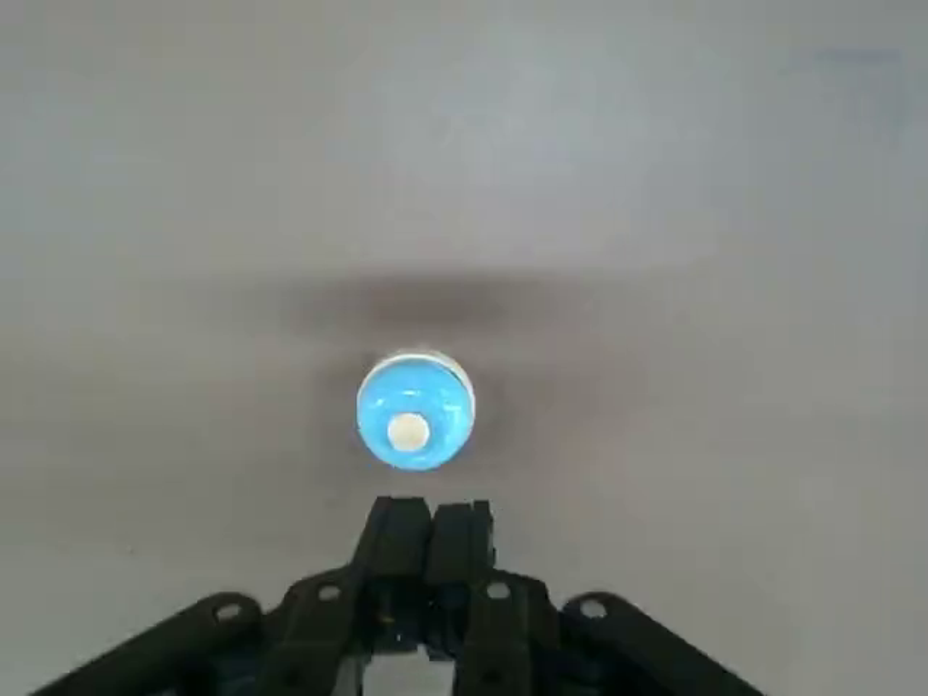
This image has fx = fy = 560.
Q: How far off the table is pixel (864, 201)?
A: Approximately 0.0 cm
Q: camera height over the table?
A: Approximately 29.2 cm
